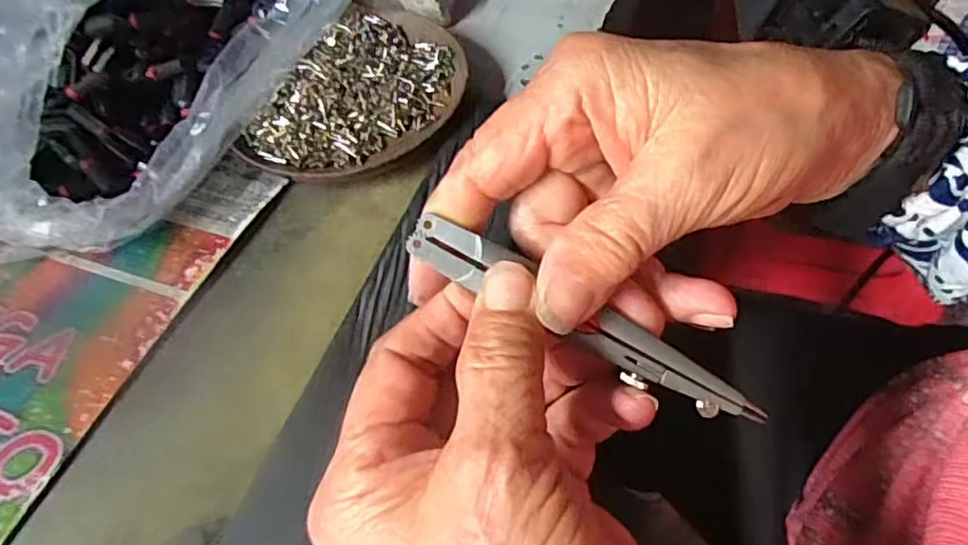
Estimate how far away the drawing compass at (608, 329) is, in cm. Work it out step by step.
Opposite edges: (414, 226), (759, 422)
Physical span ≈ 11.1 cm
Span in pixels = √((759 − 414)² + (422 − 226)²) = 397 px
Focal length ≈ 640 px
Depth = focal length × physical span / span in pixels = 640 × 11.1 / 397 = 17.9 cm
